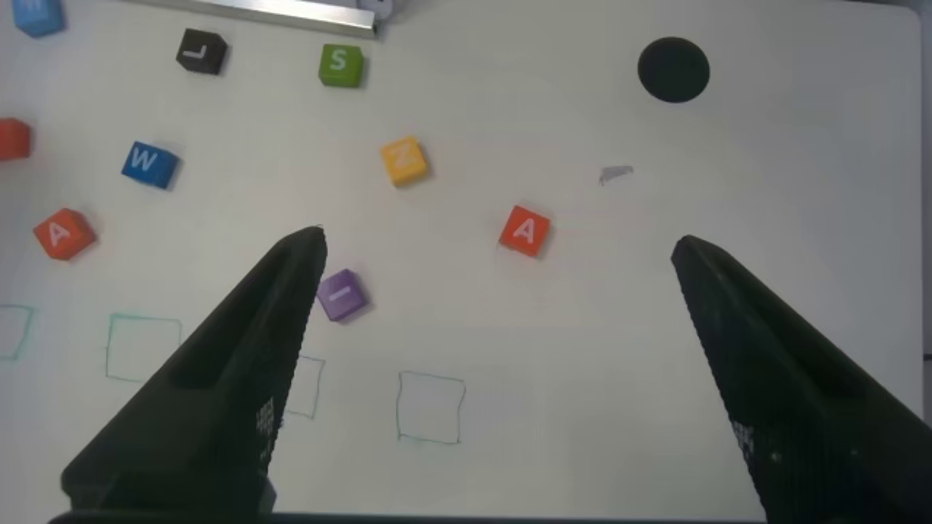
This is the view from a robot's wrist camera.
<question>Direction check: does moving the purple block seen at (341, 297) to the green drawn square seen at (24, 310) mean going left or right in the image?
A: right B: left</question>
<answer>B: left</answer>
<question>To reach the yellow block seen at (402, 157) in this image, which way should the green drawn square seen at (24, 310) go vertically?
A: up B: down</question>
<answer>A: up</answer>
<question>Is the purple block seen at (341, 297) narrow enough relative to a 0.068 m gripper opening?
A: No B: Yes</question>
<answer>B: Yes</answer>
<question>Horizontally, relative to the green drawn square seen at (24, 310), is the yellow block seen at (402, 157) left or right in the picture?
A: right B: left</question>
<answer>A: right</answer>
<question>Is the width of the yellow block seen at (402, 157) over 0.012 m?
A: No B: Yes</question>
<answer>B: Yes</answer>
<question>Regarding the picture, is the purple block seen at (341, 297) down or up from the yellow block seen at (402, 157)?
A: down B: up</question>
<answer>A: down</answer>
